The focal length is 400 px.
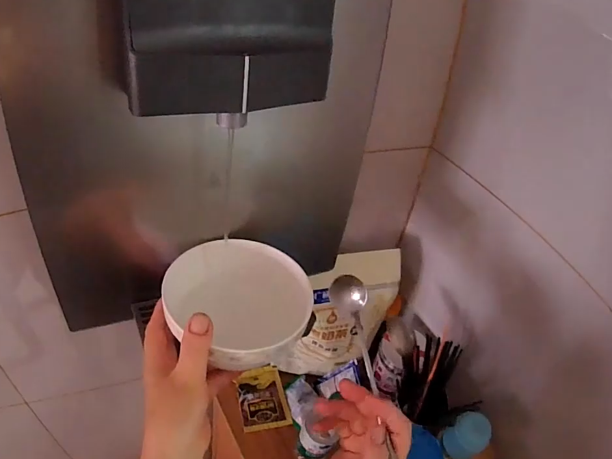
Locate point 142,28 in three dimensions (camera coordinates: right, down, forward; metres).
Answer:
(-0.092, -0.124, 0.206)

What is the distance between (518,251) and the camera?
1.870 ft

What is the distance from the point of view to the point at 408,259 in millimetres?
774

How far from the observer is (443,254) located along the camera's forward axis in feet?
2.281

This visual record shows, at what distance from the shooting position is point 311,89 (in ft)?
0.924

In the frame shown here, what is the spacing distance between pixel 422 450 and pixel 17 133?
62.4 cm

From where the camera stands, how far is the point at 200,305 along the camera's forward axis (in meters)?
0.364

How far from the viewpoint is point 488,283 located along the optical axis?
2.002 ft

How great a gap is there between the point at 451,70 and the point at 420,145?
5.35 inches

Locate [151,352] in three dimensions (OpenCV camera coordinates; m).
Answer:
(-0.125, 0.102, 0.301)

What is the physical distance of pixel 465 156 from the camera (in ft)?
1.951

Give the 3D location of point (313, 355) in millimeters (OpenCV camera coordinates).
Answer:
(20, 233, 727)

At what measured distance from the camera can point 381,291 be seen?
672mm

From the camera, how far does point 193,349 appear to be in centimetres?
28.2
